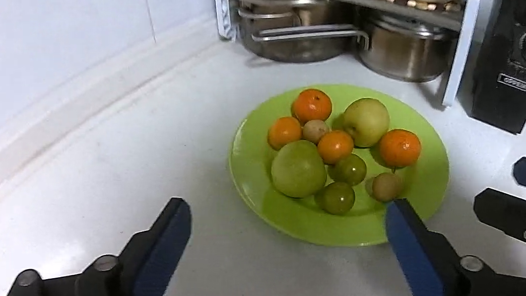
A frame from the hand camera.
**Question:** To centre the green apple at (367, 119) in a zoomed-in view, which direction should the image itself be dragged, right or left?
[A] left
[B] right
**Answer:** A

**Question:** If the column index for the green apple were accidentally copied from the black knife block at (508, 77), would it be too large or too small, with columns numbered left to right?
[A] too small
[B] too large
**Answer:** B

